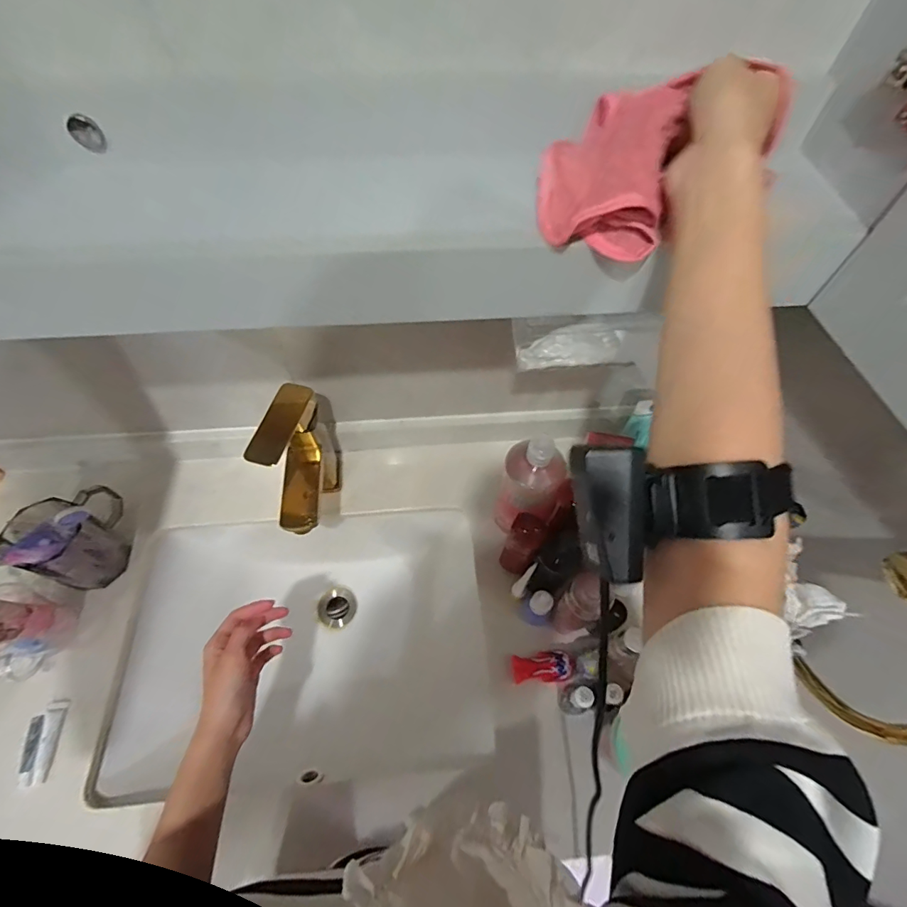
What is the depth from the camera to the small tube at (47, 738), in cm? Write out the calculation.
Edge pixels: (52, 702), (27, 788)
Actual size parallel to the image plane ≈ 9.3 cm
Size in the image = √((52 − 27)² + (788 − 702)²) = 90 px
Focal length ≈ 460 px
Depth = focal length × actual size / size in the image = 460 × 9.3 / 90 = 47.5 cm
